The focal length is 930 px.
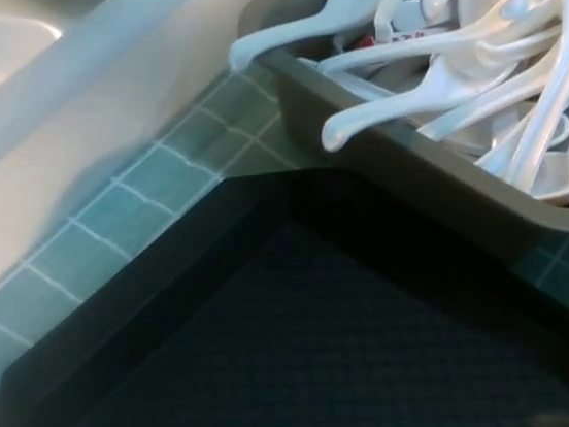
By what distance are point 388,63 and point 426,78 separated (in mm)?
25

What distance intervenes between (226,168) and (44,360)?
0.18 metres

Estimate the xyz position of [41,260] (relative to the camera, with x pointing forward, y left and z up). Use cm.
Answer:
(52.6, 13.8, -2.7)

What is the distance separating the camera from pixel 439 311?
1.724 feet

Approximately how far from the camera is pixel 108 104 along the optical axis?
1.661 ft

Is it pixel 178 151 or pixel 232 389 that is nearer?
pixel 232 389

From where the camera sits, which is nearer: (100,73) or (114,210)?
(100,73)

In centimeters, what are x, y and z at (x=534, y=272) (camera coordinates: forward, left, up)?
(55.5, -14.6, -3.5)

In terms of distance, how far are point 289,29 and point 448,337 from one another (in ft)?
0.63

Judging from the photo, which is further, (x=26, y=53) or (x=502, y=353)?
(x=26, y=53)

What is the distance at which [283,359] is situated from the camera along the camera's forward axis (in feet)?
1.63

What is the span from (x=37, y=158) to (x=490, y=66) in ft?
0.84

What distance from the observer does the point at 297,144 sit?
23.03 inches

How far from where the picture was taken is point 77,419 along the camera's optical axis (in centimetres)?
46.1

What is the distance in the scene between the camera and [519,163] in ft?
1.64

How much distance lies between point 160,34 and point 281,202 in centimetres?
12.1

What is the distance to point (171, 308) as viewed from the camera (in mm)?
499

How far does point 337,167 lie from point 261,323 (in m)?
0.12

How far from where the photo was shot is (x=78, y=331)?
46.7 centimetres

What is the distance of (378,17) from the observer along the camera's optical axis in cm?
53.9

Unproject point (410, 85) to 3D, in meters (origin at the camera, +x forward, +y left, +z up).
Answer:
(0.551, -0.073, 0.075)
